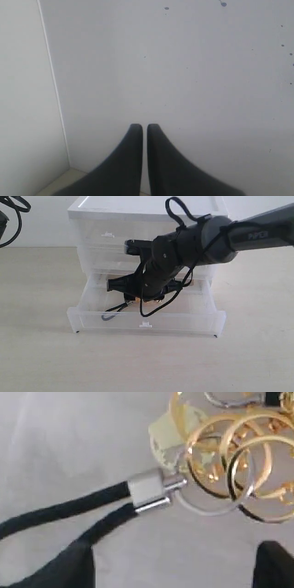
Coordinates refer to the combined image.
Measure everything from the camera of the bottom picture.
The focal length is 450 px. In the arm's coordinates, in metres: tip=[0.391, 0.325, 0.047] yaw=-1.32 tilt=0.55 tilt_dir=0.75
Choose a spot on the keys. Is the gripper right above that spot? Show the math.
Keys: pixel (237, 451)
Going straight down, the gripper lands at: (211, 553)
Offset right in the picture: about 0.013 m
Offset up in the picture: about 0.037 m
Picture right, in the arm's axes = (cos(yaw), sin(yaw)) = (cos(-1.32), sin(-1.32)) = (0.248, -0.969)
Picture up, in the arm's axes = (-sin(yaw), cos(yaw)) = (0.969, 0.248)
Move = offset right * picture right + offset up * picture up = 0.013 * (0.248, -0.969) + 0.037 * (0.969, 0.248) = (0.039, -0.003) m
Goal = tip + move = (0.391, 0.325) + (0.039, -0.003) = (0.430, 0.322) m
Length of the move = sqrt(0.039^2 + (-0.003)^2) = 0.039 m
Lined up (within 0.02 m)? 0.039 >= 0.02, so no
